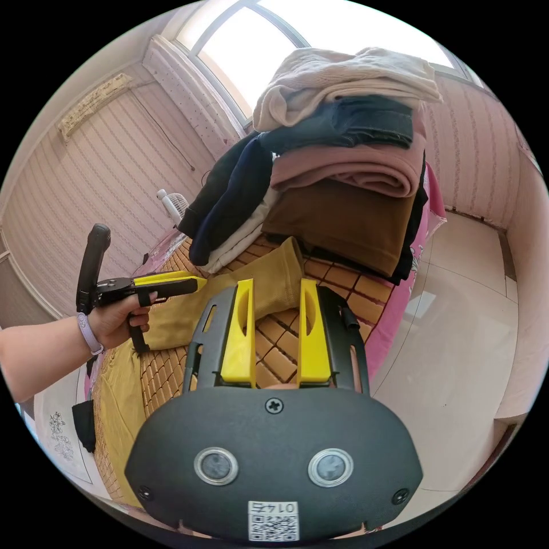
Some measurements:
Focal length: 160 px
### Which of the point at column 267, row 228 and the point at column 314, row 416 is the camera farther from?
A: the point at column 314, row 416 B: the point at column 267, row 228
B: the point at column 267, row 228

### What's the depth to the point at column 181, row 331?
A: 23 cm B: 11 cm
A: 23 cm

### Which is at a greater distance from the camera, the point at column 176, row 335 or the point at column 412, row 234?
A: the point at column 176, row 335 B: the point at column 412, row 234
A: the point at column 176, row 335

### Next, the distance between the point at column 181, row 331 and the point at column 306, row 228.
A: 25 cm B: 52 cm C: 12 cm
A: 25 cm

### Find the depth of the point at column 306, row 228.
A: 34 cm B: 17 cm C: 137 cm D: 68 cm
B: 17 cm

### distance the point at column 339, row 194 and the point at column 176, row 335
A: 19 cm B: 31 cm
B: 31 cm

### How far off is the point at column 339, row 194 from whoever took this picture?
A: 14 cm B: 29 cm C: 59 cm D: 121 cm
A: 14 cm

